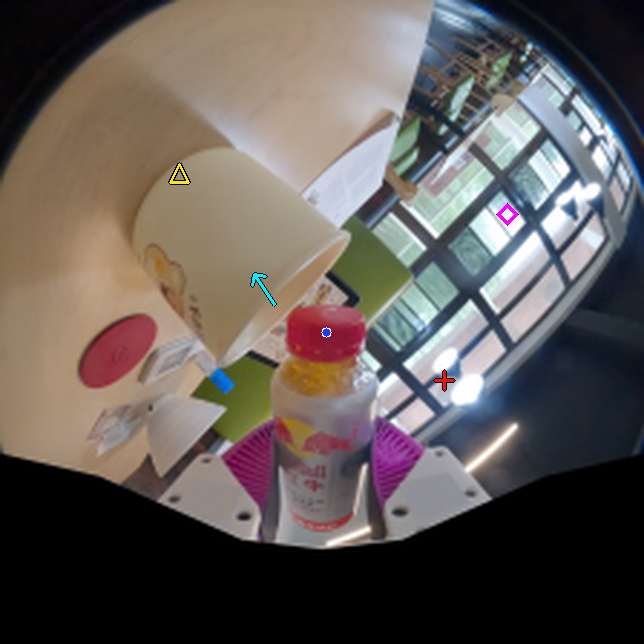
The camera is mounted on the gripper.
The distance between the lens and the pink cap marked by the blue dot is 9cm.
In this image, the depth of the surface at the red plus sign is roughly 288cm.
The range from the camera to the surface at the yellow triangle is 9cm.
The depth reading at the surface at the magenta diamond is 224cm.
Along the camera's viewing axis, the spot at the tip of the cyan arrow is 8cm out.
